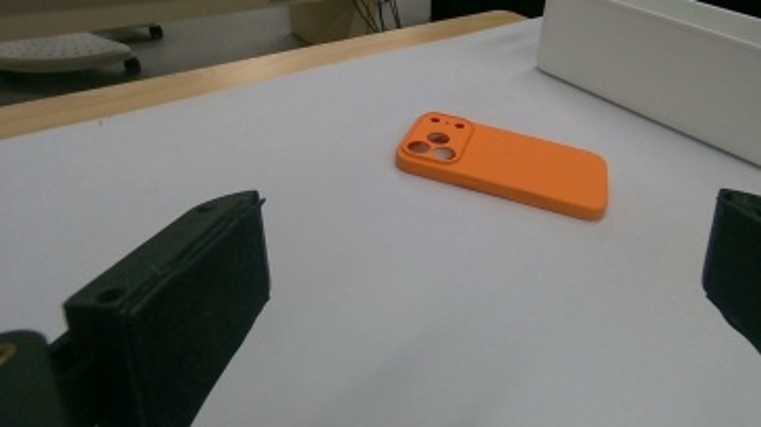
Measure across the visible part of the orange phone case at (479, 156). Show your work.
Actual size ≈ 15.0 cm
Endpoints: (404, 137), (607, 190)
Size in the image = √((607 − 404)² + (190 − 137)²) = 210 px
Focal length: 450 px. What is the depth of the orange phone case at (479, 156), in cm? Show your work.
Depth = focal length × actual size ÷ size in the image = 450 × 15.0 ÷ 210 = 32.1 cm
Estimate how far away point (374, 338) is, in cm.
21.4
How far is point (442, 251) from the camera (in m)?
0.264
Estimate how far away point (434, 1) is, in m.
1.522
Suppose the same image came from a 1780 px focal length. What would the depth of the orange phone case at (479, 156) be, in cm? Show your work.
Depth = focal length × actual size ÷ size in the image = 1780 × 15.0 ÷ 210 = 127.1 cm
